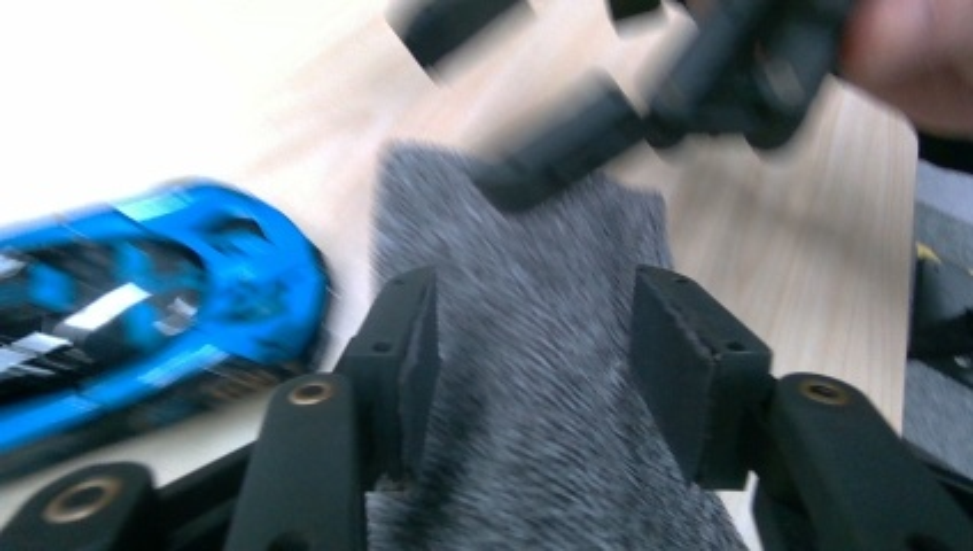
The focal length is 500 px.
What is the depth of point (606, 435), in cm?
15.9
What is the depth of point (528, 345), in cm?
17.1
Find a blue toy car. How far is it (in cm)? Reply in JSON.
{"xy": [164, 288], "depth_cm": 13.9}
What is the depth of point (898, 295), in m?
0.22
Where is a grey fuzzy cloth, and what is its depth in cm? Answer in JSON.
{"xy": [549, 476], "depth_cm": 14.3}
